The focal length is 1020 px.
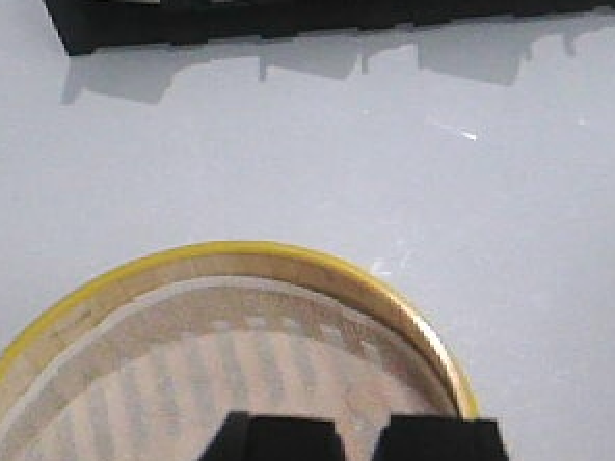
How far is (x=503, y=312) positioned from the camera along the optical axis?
19.41 inches

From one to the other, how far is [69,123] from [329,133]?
0.158 metres

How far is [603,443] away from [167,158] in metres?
0.290

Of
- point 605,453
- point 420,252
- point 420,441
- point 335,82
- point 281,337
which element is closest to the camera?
point 420,441

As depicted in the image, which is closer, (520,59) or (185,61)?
(520,59)

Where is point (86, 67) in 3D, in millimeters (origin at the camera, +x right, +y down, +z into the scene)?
(-137, -101, 646)

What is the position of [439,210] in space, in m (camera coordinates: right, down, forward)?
(0.070, -0.010, 0.537)

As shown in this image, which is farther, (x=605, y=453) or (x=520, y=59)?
(x=520, y=59)

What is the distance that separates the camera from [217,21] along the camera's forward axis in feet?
2.071

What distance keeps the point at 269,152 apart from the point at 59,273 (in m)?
0.133

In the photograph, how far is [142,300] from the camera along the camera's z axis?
47.8 centimetres

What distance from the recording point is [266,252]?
18.17 inches

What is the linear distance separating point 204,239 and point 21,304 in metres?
0.100

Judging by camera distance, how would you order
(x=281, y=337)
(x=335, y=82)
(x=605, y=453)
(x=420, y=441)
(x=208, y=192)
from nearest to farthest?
(x=420, y=441) → (x=605, y=453) → (x=281, y=337) → (x=208, y=192) → (x=335, y=82)

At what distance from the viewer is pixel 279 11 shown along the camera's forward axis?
620mm

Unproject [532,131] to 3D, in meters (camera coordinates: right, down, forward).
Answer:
(0.125, -0.055, 0.561)

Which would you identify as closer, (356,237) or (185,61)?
(356,237)

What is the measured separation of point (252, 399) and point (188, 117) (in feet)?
0.698

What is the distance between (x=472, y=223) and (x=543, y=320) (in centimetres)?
7.0

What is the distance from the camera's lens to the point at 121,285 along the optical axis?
0.469 meters

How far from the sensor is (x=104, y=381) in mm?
474

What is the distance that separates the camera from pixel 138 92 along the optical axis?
0.625m

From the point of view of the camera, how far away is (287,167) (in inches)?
22.56
